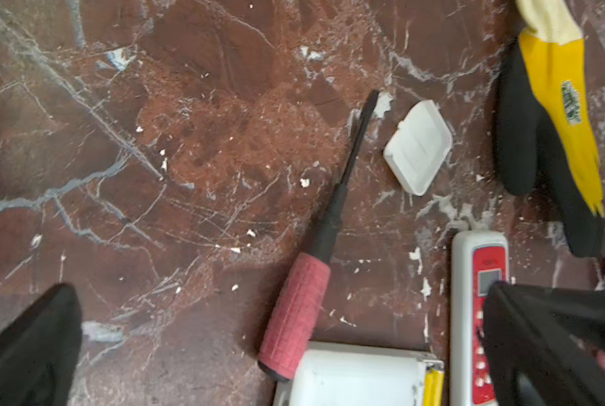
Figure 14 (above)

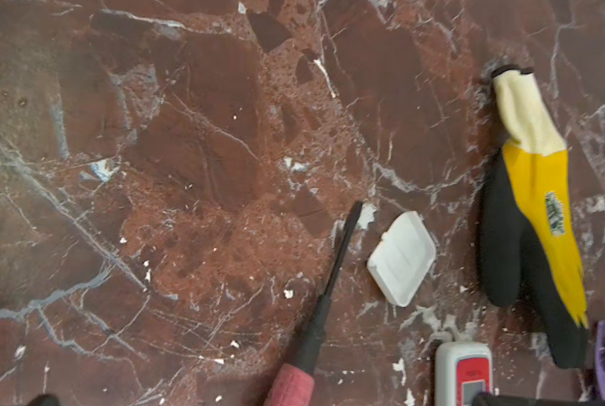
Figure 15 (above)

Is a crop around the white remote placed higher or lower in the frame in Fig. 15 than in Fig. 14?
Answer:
lower
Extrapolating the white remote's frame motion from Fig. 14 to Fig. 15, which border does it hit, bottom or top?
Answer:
bottom
